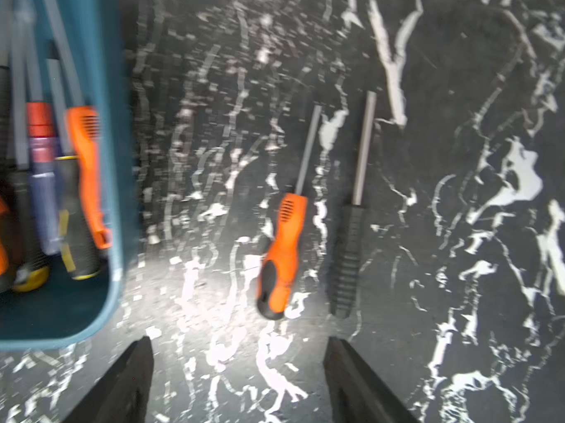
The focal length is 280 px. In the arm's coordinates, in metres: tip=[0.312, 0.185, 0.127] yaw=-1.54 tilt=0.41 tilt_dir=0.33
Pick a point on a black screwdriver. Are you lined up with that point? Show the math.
Black screwdriver: at (346, 253)
Going straight down, the gripper lands at: (262, 255)
Gap right in the image ≈ 0.057 m
Gap up in the image ≈ 0.009 m
Image right, in the arm's axes = (cos(yaw), sin(yaw)) = (cos(-1.54), sin(-1.54)) = (0.031, -1.000)
Image up, in the arm's axes = (-sin(yaw), cos(yaw)) = (1.000, 0.031)
Move = gap right × image right + gap up × image up = 0.057 × (0.031, -1.000) + 0.009 × (1.000, 0.031) = (0.011, -0.057) m
Target = tip + move = (0.312, 0.185) + (0.011, -0.057) = (0.323, 0.128) m
Length of the move = √(0.011² + (-0.057)²) = 0.058 m
Lined up (within 0.02 m)? 0.058 ≥ 0.02, so no
